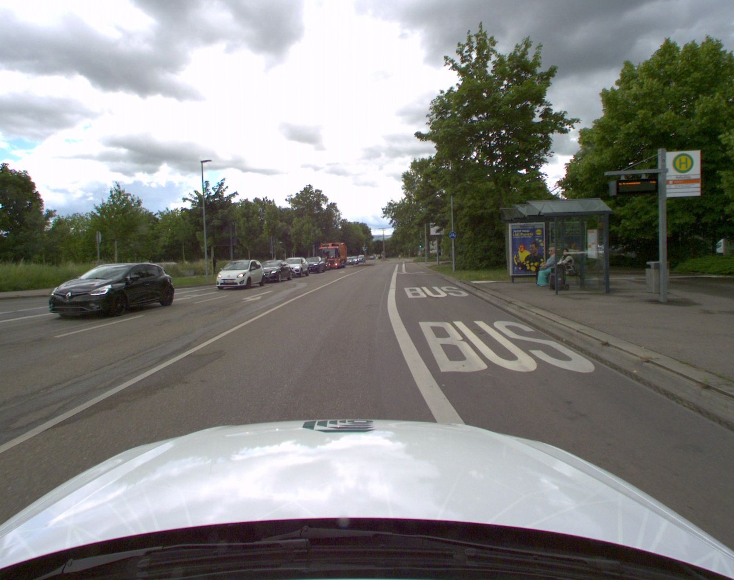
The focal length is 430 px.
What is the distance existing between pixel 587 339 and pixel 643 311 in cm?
281

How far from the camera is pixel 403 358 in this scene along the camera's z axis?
6.40 metres

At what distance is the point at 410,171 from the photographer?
7754cm

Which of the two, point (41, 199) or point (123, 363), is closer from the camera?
point (123, 363)

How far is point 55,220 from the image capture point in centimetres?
2634

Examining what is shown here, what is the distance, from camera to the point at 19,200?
26.5 meters

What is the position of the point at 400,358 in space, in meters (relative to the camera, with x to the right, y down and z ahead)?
(0.44, 0.96, 6.37)

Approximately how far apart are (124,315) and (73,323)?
4.05 ft

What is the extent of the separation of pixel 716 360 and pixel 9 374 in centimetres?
872

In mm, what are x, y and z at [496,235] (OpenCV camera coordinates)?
(7464, -3253, 25889)

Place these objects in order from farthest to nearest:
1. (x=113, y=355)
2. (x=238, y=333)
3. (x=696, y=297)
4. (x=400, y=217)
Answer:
(x=400, y=217) > (x=696, y=297) > (x=238, y=333) > (x=113, y=355)

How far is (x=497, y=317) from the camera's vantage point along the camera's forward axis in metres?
10.0

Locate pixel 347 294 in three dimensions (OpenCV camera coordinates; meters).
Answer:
(-0.78, 0.14, 15.76)

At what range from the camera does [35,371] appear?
17.9 feet

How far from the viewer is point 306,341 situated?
298 inches

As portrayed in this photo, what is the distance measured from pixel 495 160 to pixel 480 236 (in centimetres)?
665

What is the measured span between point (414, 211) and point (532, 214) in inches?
2314

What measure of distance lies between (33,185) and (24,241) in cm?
397

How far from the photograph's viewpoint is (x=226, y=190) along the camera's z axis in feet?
101

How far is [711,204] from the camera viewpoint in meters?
20.5

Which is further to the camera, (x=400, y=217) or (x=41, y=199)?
(x=400, y=217)

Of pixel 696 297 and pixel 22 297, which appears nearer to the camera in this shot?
pixel 696 297

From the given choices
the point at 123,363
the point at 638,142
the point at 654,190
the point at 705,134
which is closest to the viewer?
the point at 123,363
